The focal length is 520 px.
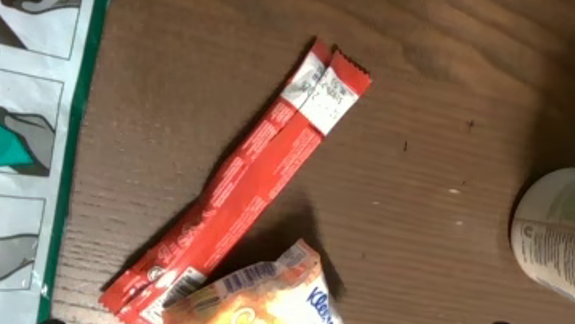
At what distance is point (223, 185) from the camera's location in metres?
0.226

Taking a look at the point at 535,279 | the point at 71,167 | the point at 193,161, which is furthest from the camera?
the point at 535,279

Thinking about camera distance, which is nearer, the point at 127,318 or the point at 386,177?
the point at 127,318

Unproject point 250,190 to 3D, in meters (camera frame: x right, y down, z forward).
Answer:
(-0.017, 0.012, 0.231)

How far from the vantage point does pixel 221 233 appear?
0.229m

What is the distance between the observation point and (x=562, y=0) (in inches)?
10.92

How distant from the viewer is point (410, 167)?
26.6 centimetres

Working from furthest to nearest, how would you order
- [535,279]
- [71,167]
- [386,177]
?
[535,279] > [386,177] > [71,167]

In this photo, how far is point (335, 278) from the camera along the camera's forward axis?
0.264 meters

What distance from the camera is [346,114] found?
0.252 m

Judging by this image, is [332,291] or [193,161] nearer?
[193,161]

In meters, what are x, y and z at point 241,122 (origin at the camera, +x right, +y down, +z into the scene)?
(-0.021, -0.018, 0.237)

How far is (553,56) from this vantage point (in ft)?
0.922

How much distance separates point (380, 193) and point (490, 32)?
0.099m

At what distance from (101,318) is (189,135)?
9.2cm

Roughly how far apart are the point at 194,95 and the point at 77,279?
97 millimetres

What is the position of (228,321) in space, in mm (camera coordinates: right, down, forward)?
(-25, 66, 213)

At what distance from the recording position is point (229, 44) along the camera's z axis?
0.756ft

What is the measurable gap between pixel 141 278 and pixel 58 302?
39mm

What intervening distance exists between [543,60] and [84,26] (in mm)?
230

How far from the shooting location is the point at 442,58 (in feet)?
0.860

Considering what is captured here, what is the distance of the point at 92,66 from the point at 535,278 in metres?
0.248
